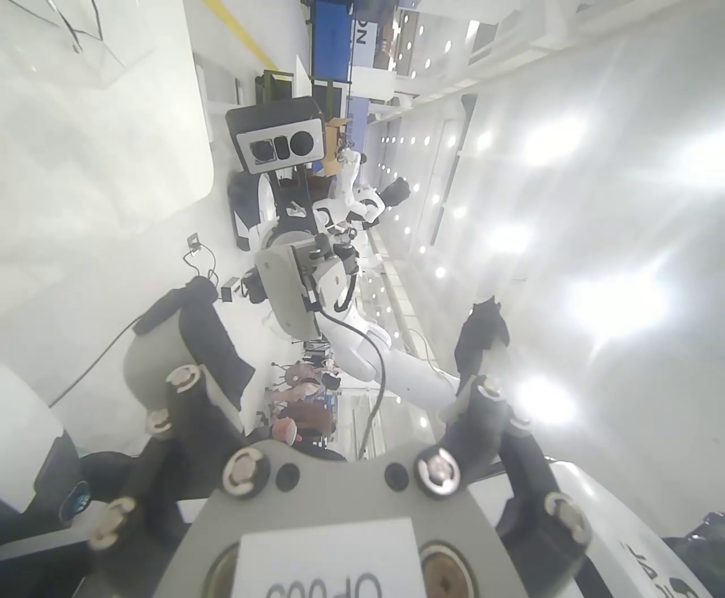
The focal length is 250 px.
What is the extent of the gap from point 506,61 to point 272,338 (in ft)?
19.739

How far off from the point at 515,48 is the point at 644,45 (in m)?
1.625

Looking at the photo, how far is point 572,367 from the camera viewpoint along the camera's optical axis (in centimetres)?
392.7

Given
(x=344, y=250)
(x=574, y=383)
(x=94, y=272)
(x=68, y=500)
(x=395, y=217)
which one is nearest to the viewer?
(x=344, y=250)

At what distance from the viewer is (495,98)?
480.7 centimetres

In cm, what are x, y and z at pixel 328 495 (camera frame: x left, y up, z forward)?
(0.4, -4.2, 5.4)

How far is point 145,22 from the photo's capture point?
269 millimetres

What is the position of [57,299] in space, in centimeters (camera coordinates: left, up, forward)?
(95.1, -0.7, 82.3)

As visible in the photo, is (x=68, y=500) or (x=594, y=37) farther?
(x=594, y=37)

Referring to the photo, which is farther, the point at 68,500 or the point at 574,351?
the point at 574,351

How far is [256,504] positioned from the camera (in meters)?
0.053

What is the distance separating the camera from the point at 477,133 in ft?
16.973

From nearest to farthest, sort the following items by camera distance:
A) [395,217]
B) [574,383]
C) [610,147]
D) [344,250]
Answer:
[344,250], [610,147], [574,383], [395,217]

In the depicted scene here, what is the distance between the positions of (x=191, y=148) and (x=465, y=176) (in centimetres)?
629.5

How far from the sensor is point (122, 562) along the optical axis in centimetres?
5.0

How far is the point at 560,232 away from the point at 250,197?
15.022 ft

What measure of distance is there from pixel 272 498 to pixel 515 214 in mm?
5673

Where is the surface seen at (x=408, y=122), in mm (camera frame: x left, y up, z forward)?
(-1525, 4491, 6472)

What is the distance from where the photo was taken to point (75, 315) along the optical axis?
88.3 cm

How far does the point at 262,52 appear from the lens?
2.534 metres

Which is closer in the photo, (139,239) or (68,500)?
(68,500)

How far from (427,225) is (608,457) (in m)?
5.278

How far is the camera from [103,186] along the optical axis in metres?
0.231
